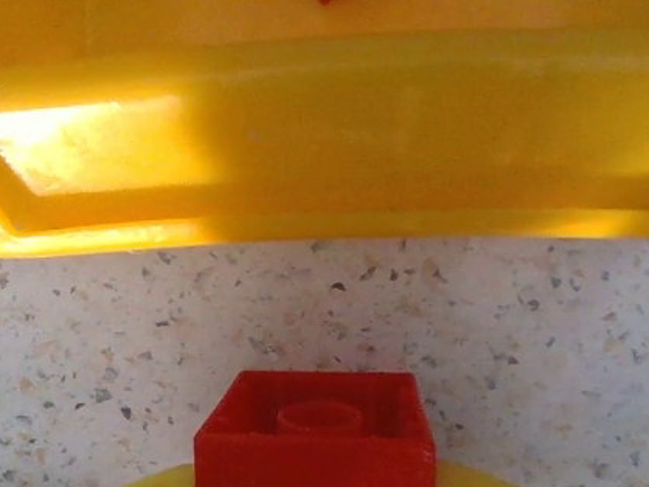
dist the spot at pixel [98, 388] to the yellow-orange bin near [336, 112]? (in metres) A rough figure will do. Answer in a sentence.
A string stretched from the spot at pixel [98, 388] to the yellow-orange bin near [336, 112] would measure 0.08 m.

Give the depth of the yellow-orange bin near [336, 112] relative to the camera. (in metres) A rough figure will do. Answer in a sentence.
The yellow-orange bin near [336, 112] is at a depth of 0.06 m.

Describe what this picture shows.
A close view of a red plastic block, open side showing, near a shiny yellow container on a pale speckled surface.

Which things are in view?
A yellow plastic container, a red toy block, a speckled surface and part of something yellow at the bottom edge.

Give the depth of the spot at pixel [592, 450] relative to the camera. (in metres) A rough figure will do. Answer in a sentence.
Along the camera's viewing axis, the spot at pixel [592, 450] is 0.11 m out.

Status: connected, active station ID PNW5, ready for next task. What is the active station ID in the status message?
The active station ID is PNW5.

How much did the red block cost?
The photo can't tell.

